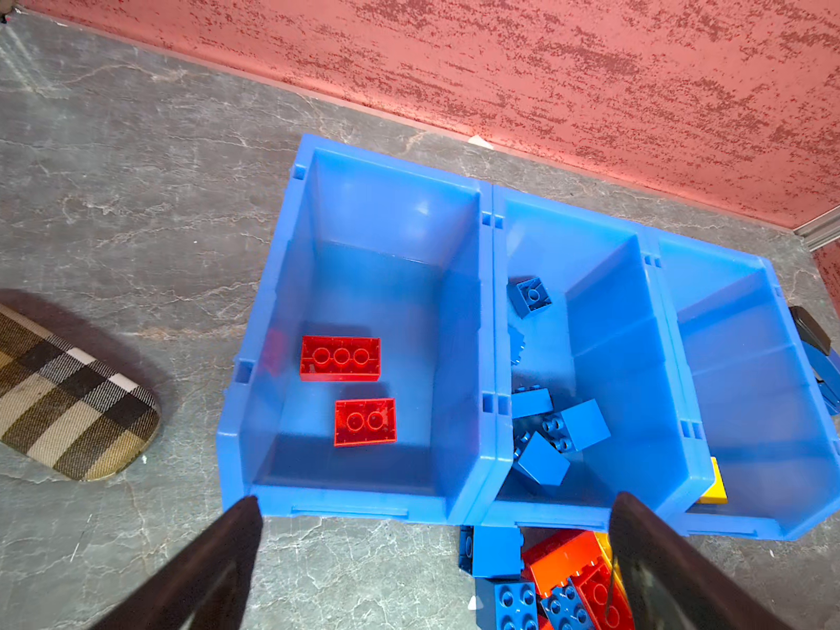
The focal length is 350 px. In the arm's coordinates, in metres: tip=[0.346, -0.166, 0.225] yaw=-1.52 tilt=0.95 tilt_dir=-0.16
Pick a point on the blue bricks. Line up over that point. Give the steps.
Blue bricks: at (562, 431)
Going straight down, the gripper lands at: (369, 502)
Error right in the image ≈ 0.166 m
Error up in the image ≈ 0.050 m
Image right, in the arm's axes = (cos(yaw), sin(yaw)) = (cos(-1.52), sin(-1.52)) = (0.051, -0.999)
Image up, in the arm's axes = (-sin(yaw), cos(yaw)) = (0.999, 0.051)
Move = error right · image right + error up · image up = 0.166 · (0.051, -0.999) + 0.050 · (0.999, 0.051) = (0.058, -0.163) m
New position = tip + move = (0.346, -0.166) + (0.058, -0.163) = (0.404, -0.329) m
Length of the move = √(0.058² + (-0.163)²) = 0.173 m
Lined up before the move (within 0.02 m)? 0.173 ≥ 0.02, so no
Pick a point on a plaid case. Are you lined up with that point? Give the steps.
Plaid case: at (38, 381)
Going straight down, the gripper lands at: (369, 502)
Error right in the image ≈ -0.213 m
Error up in the image ≈ 0.067 m
Image right, in the arm's axes = (cos(yaw), sin(yaw)) = (cos(-1.52), sin(-1.52)) = (0.051, -0.999)
Image up, in the arm's axes = (-sin(yaw), cos(yaw)) = (0.999, 0.051)
Move = error right · image right + error up · image up = -0.213 · (0.051, -0.999) + 0.067 · (0.999, 0.051) = (0.056, 0.216) m
New position = tip + move = (0.346, -0.166) + (0.056, 0.216) = (0.402, 0.050) m
Length of the move = √(0.056² + 0.216²) = 0.223 m
Lined up (within 0.02 m)? 0.223 ≥ 0.02, so no
